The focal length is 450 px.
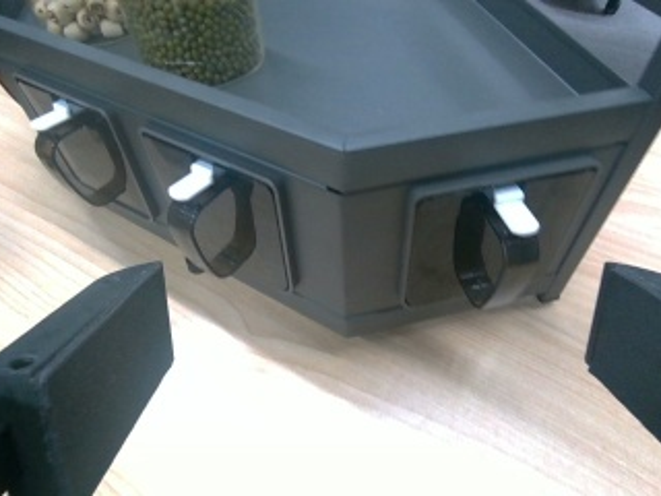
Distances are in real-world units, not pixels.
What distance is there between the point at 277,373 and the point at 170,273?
0.106 metres

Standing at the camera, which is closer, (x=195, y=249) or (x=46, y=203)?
(x=195, y=249)

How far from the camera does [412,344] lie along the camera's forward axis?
0.853 ft

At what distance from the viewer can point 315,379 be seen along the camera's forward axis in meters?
0.250

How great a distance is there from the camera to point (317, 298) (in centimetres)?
22.6

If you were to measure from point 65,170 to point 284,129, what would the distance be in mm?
157

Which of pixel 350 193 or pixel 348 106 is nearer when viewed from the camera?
pixel 350 193

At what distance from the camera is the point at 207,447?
23.1cm

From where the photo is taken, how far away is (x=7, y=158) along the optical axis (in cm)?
39.3

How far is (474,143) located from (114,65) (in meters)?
0.150

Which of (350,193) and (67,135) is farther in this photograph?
(67,135)

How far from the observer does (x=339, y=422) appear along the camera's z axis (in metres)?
0.234

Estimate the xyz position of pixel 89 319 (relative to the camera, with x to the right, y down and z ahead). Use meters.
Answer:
(-0.037, 0.011, 0.070)

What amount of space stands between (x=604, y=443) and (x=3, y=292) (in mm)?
370

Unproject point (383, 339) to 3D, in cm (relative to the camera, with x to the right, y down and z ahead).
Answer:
(3.1, 5.4, 26.3)

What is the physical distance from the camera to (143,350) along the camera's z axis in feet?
0.271

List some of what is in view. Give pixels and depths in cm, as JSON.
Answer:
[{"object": "white lever", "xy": [515, 213], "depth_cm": 16.6}]

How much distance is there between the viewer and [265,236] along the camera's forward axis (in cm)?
20.1
